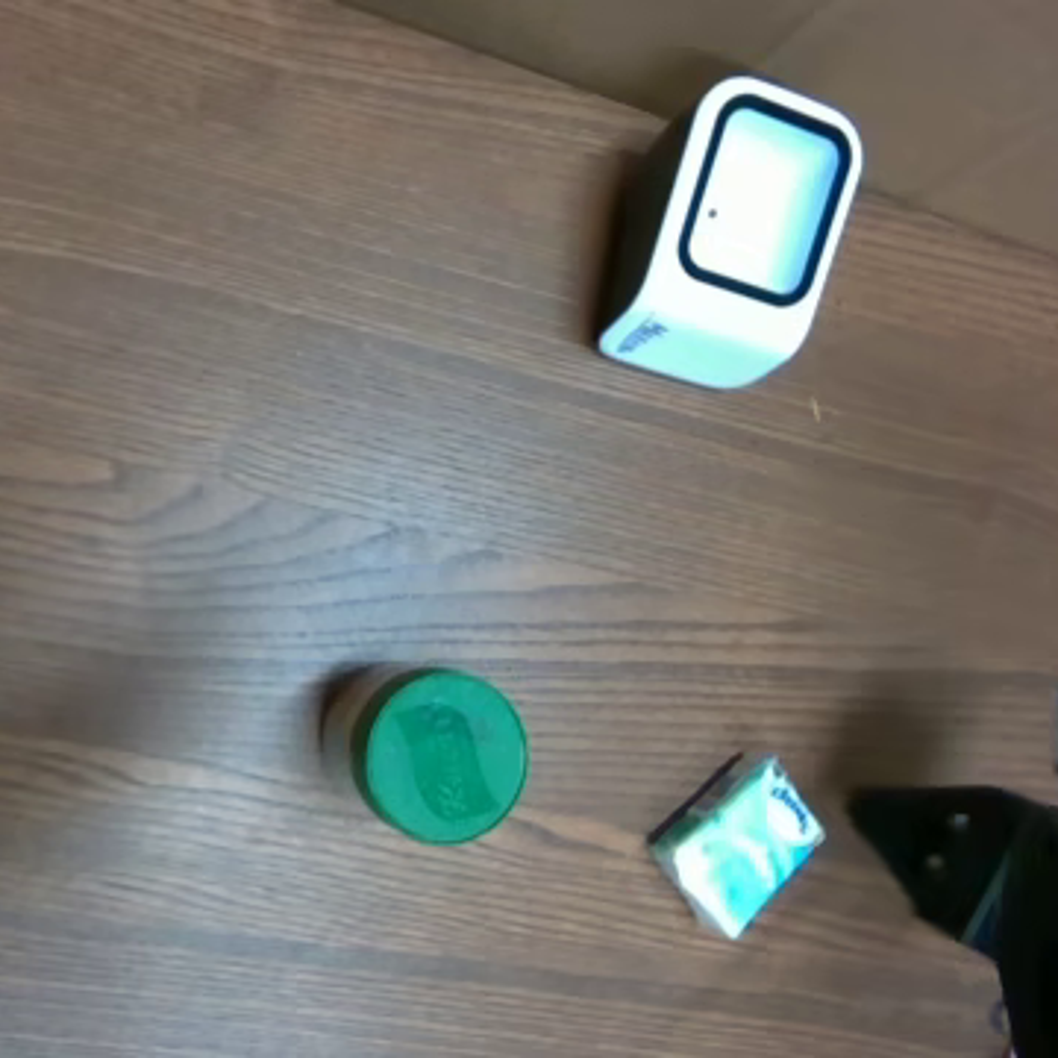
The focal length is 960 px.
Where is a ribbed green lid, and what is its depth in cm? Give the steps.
Pixel: (439, 739)
Edges: (354, 756), (527, 756)
Apparent span = 527 - 354 = 173 px
Real span ~ 6.9 cm
Depth = focal length * real span / apparent span = 960 * 6.9 / 173 = 38.3 cm
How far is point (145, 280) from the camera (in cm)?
44.1
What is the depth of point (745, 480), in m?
0.515
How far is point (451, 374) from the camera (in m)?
0.476
